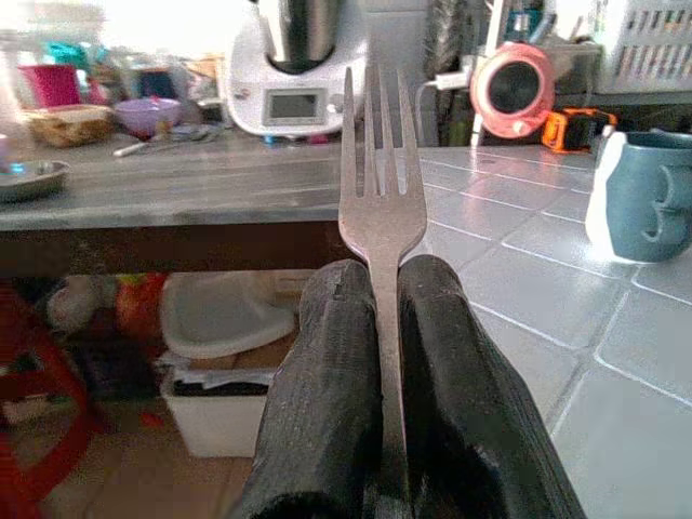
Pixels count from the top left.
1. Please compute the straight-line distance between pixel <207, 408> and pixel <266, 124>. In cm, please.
about 61.0 centimetres
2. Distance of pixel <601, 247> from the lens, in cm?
about 36.1 centimetres
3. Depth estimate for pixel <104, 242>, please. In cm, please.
about 54.2 centimetres
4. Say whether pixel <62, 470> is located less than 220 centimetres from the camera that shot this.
yes
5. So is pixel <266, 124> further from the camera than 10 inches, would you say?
yes
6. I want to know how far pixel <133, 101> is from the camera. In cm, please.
about 103.0 centimetres
